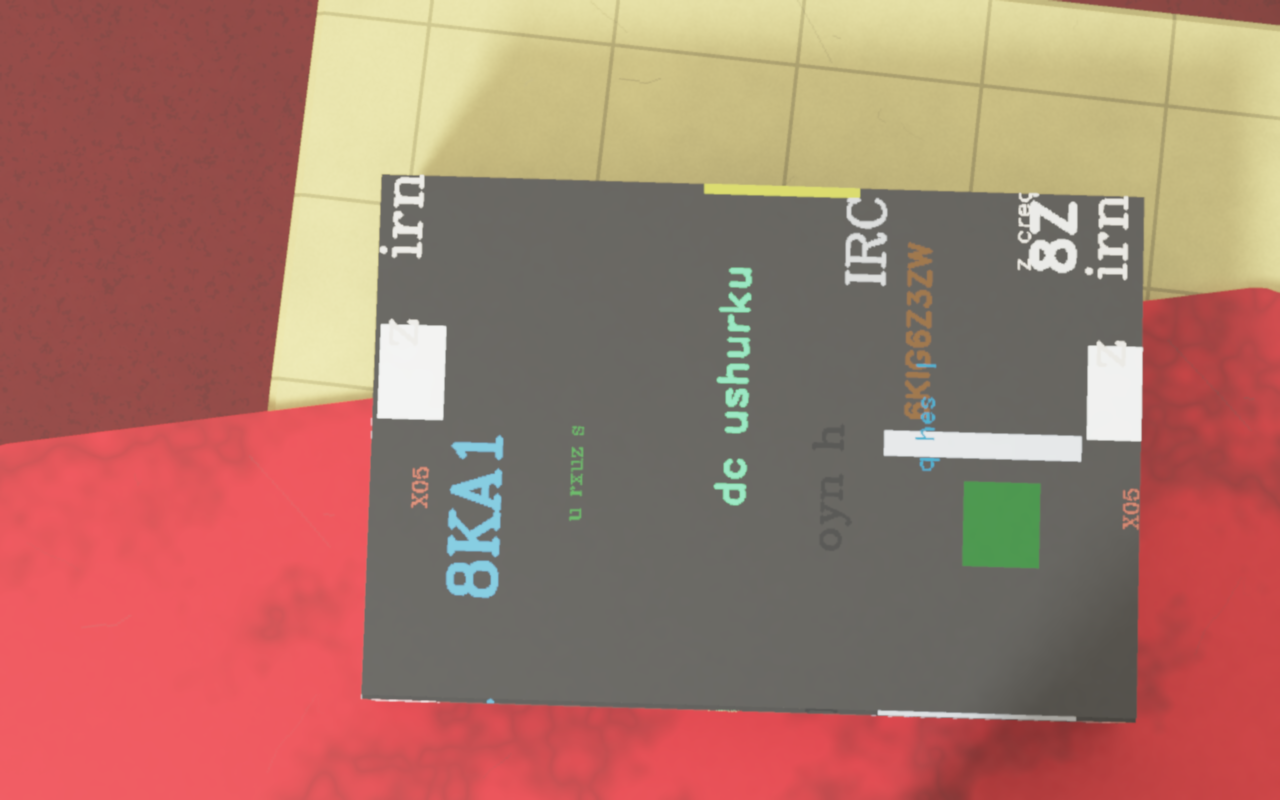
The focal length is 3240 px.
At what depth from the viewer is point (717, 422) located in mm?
773

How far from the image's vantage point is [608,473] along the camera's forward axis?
2.531 feet

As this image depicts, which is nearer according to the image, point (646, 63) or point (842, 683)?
point (842, 683)

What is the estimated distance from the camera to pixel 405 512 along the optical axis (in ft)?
2.528

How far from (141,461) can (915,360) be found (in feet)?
0.636

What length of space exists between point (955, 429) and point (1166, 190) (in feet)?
0.302

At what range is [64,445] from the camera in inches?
31.69

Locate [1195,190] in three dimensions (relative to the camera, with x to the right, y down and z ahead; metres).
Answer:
(0.140, -0.053, 0.813)

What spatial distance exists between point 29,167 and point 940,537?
84.5 centimetres

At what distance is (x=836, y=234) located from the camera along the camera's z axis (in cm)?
77.7

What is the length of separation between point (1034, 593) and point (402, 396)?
15.8cm

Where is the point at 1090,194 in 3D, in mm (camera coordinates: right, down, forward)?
(113, -52, 813)

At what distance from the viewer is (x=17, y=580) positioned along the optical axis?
0.802 m

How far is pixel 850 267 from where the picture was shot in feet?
2.547

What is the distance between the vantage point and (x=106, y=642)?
800mm
